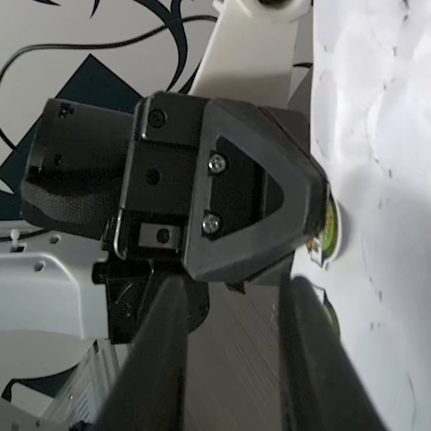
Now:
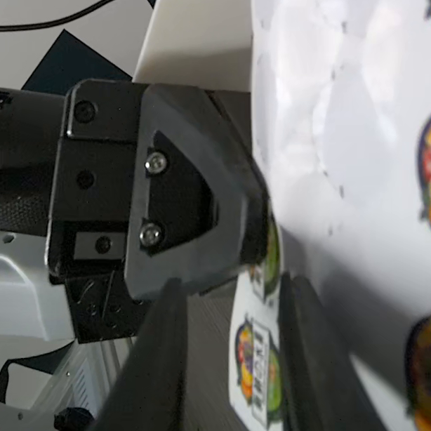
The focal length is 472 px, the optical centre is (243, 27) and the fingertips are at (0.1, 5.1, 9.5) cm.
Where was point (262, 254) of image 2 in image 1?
[321, 227]
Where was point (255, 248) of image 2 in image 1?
[316, 222]
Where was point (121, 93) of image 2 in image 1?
[185, 105]
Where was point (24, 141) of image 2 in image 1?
[84, 148]
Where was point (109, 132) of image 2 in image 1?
[174, 137]
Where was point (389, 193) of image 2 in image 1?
[428, 171]
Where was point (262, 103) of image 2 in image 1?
[323, 109]
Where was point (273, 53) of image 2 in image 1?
[335, 70]
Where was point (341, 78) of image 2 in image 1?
[391, 89]
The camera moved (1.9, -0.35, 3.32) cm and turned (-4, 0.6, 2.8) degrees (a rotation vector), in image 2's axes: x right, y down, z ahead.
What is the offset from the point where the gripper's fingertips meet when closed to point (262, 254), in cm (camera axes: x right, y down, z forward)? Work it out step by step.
Match in image 1: (321, 227)
Lens distortion: small
Without the rotation = (321, 227) rotated by (4, -0.6, -2.8) degrees = (323, 185)
Parallax in y = 185 - 254 = -69 px
Pixels from centre = 185 - 27 = 158 px
Depth = (focal length * move down - pixels from centre * move ahead) / parallax = (472 * (-0.35) - 158 * 3.32) / (-69) = (-165.2 - 524.56) / (-69) = -689.76 / (-69) = 10.0 cm
Right of the camera: about 0.4 cm
Down from the camera: about 4.5 cm
Offset = (right, down, depth) - fingertips = (0.4, 4.5, 10.0) - (0.1, 5.1, 9.5) = (0.3, -0.6, 0.5) cm
Would the fingertips close on that exact spot? maybe
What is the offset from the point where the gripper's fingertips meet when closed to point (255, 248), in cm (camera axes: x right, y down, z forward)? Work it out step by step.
Match in image 1: (316, 222)
Lens distortion: small
Without the rotation = (316, 222) rotated by (4, -0.6, -2.8) degrees = (318, 181)
Parallax in y = 181 - 248 = -67 px
Pixels from centre = 181 - 27 = 154 px
Depth = (focal length * move down - pixels from centre * move ahead) / parallax = (472 * (-0.35) - 154 * 3.32) / (-67) = (-165.2 - 511.28) / (-67) = -676.48 / (-67) = 10.1 cm
Right of the camera: about 0.3 cm
Down from the camera: about 4.4 cm
Offset = (right, down, depth) - fingertips = (0.3, 4.4, 10.1) - (0.1, 5.1, 9.5) = (0.2, -0.7, 0.6) cm
Would the fingertips close on that exact spot? maybe
